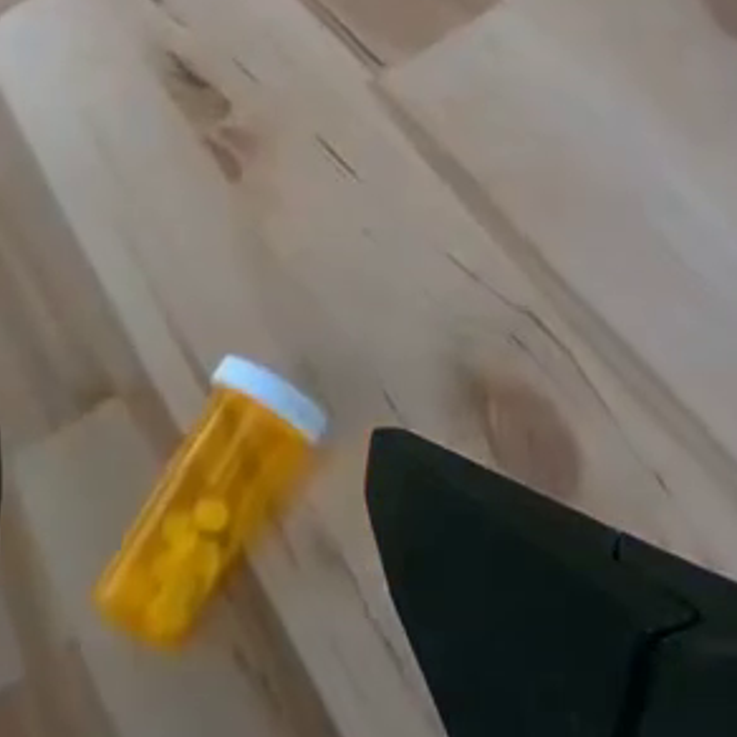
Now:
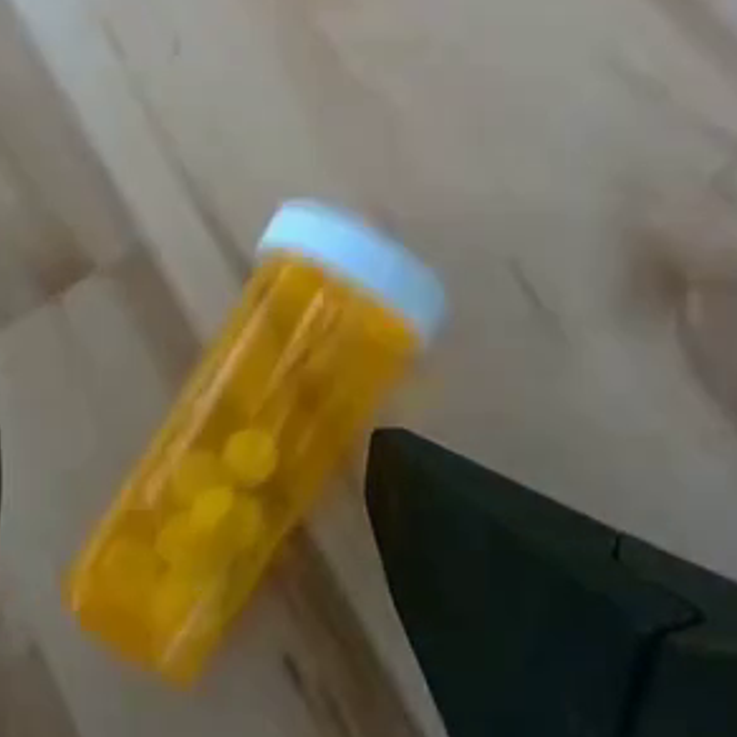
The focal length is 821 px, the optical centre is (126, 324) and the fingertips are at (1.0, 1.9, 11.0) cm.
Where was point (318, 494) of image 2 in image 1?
[252, 536]
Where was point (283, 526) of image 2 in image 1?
[227, 554]
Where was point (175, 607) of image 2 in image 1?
[163, 610]
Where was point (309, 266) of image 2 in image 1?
[241, 394]
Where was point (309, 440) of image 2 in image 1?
[248, 499]
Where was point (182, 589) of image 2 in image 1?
[168, 599]
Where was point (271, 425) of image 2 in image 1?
[220, 492]
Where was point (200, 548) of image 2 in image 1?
[179, 572]
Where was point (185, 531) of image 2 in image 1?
[169, 561]
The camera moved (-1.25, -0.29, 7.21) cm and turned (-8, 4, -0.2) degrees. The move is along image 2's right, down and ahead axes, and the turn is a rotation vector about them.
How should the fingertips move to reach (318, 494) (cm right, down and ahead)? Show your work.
In image 1: (252, 536)
Lens distortion: small
Without the rotation = (252, 536) rotated by (8, -4, 0.2) degrees = (191, 416)
Parallax in x = 191 − 318 = -127 px
Pixels from centre = 191 − 126 = 65 px
Depth = (focal length × move right − pixels from centre × move ahead) / parallax = (821 × (-1.25) − 65 × 7.21) / (-127) = (-1026.25 − 468.65) / (-127) = -1494.9 / (-127) = 11.8 cm
Right of the camera = (x − centre x) × depth / focal length = (318 − 126) × 11.8 / 821 = 2.8 cm
Down from the camera = (y − centre y) × depth / focal length = (494 − 324) × 11.8 / 821 = 2.4 cm
Offset = (right, down, depth) − fingertips = (2.8, 2.4, 11.8) − (1.0, 1.9, 11.0) = (1.8, 0.5, 0.8) cm
Between the fingers? maybe
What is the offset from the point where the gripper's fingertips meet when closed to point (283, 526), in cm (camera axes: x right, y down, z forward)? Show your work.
In image 1: (227, 554)
Lens distortion: small
Without the rotation = (227, 554) rotated by (8, -4, 0.2) degrees = (167, 433)
Parallax in x = 167 − 283 = -116 px
Pixels from centre = 167 − 126 = 41 px
Depth = (focal length × move right − pixels from centre × move ahead) / parallax = (821 × (-1.25) − 41 × 7.21) / (-116) = (-1026.25 − 295.61) / (-116) = -1321.86 / (-116) = 11.4 cm
Right of the camera = (x − centre x) × depth / focal length = (283 − 126) × 11.4 / 821 = 2.2 cm
Down from the camera = (y − centre y) × depth / focal length = (526 − 324) × 11.4 / 821 = 2.8 cm
Offset = (right, down, depth) − fingertips = (2.2, 2.8, 11.4) − (1.0, 1.9, 11.0) = (1.2, 0.9, 0.4) cm
Between the fingers? maybe
